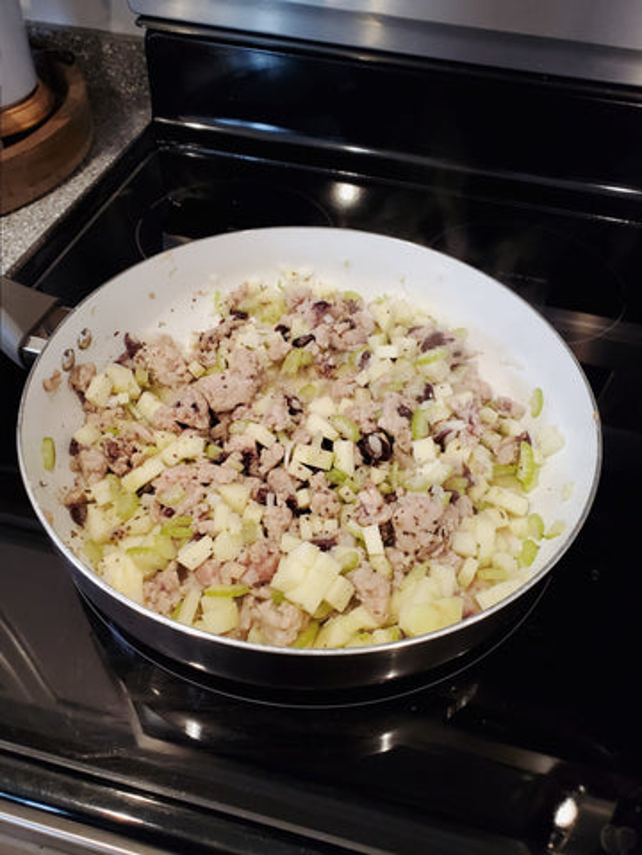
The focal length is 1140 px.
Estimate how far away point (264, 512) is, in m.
0.524
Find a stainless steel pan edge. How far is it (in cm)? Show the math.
Pixel: (339, 266)
Edges: (18, 426), (596, 421)
Span in the image = sqrt((596 - 18)**2 + (426 - 421)**2) = 578 px
True span ~ 30.0 cm
Distance = focal length * true span / span in the image = 1140 * 30.0 / 578 = 59.2 cm
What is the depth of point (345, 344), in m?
0.610
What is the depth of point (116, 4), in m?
0.724
